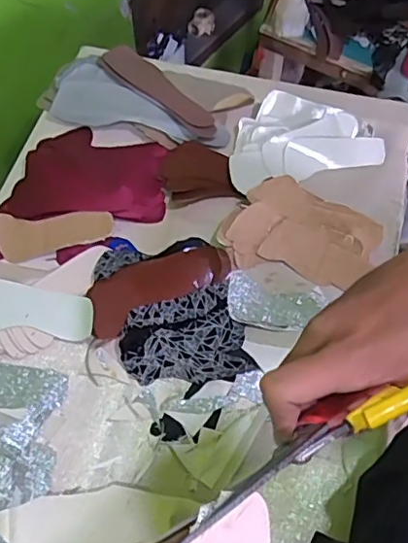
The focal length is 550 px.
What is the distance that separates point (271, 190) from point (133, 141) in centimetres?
25.3

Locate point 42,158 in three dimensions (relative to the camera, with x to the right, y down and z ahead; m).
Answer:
(-0.249, -0.174, 0.864)

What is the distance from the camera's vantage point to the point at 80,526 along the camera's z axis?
607 millimetres

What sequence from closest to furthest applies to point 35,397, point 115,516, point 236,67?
1. point 115,516
2. point 35,397
3. point 236,67

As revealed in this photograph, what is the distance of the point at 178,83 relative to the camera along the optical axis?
0.942 meters

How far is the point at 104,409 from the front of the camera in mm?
683

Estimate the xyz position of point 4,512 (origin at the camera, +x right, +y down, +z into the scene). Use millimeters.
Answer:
(-214, 259, 605)

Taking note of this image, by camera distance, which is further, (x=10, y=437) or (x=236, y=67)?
(x=236, y=67)

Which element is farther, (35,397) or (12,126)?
(12,126)

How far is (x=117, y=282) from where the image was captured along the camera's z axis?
0.736 m

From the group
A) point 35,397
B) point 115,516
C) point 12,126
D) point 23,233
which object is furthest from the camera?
point 12,126

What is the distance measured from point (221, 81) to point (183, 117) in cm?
12.4

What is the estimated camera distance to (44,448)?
2.140 ft

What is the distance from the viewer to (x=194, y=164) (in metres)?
0.858

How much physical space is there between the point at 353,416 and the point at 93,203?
0.614 metres

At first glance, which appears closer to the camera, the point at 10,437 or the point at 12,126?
the point at 10,437

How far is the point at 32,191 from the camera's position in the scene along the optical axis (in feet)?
2.705

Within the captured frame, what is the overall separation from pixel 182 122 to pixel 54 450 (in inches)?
20.57

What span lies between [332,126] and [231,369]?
43.3 centimetres

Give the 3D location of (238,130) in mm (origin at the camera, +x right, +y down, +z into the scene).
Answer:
(57, -232, 907)

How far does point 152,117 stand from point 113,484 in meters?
0.554

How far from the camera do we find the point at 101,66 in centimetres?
93.1

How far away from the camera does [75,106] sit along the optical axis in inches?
35.88
